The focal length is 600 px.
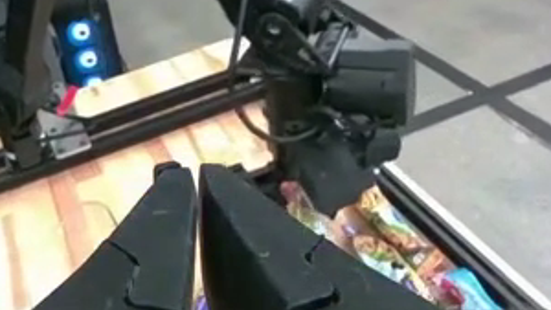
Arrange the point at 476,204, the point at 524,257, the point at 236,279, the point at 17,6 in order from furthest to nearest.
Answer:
1. the point at 476,204
2. the point at 524,257
3. the point at 17,6
4. the point at 236,279

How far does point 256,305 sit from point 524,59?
2.572 m

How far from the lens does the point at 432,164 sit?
2.020m

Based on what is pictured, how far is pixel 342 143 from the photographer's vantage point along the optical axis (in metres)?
0.566

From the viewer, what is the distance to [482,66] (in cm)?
243.0

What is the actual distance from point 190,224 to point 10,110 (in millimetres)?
687

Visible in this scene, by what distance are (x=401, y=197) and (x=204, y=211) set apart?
2.063 ft

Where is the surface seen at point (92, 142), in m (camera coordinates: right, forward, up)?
(-0.250, 0.800, 0.016)

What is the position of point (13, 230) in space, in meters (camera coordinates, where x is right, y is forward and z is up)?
(-0.318, 0.701, -0.095)

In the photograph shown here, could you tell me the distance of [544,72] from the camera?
7.792 ft

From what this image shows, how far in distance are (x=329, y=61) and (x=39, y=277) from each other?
397mm

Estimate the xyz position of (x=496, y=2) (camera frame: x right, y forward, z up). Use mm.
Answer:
(950, 2810, 675)

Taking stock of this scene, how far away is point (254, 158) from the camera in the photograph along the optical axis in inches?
30.88

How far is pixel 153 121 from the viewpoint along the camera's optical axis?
83.4 centimetres

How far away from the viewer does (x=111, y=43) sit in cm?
217.7

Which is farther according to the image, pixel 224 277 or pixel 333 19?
pixel 333 19

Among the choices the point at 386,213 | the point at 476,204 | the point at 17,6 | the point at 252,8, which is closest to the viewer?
the point at 252,8

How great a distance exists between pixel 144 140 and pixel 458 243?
16.08 inches

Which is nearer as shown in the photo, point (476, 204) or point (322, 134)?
point (322, 134)

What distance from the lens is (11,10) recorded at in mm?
601

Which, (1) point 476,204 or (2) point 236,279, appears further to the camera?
(1) point 476,204

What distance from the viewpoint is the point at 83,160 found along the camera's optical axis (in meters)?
0.790

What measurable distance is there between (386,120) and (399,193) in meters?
0.174
